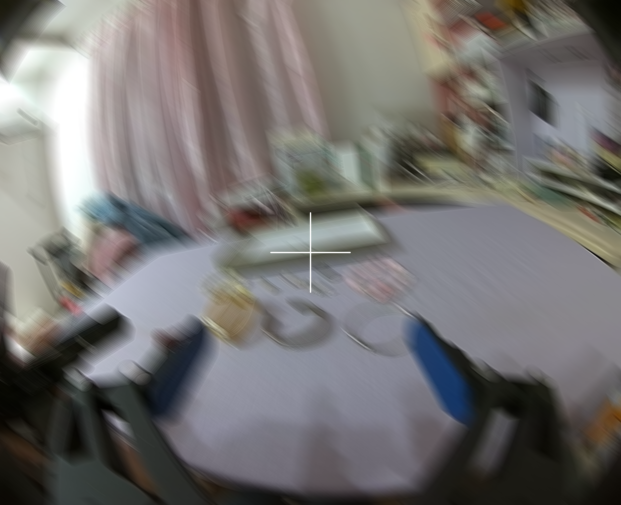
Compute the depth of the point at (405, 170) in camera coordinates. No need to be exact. around 999 millimetres
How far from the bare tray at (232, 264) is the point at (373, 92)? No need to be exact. around 1222 millimetres
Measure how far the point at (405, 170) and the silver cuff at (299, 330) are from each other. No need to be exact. around 985 millimetres
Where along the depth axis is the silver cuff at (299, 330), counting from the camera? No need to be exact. around 259 millimetres
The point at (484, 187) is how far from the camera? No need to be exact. around 722 millimetres
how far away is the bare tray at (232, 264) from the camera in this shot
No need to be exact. around 411 millimetres
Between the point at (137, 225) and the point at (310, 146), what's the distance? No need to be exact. around 952 millimetres
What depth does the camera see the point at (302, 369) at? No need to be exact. around 207 millimetres
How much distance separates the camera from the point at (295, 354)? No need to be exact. around 225 millimetres
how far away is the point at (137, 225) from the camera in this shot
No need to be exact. around 989 millimetres
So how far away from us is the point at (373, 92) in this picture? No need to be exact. around 1072 millimetres
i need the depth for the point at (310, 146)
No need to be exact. around 1017 millimetres
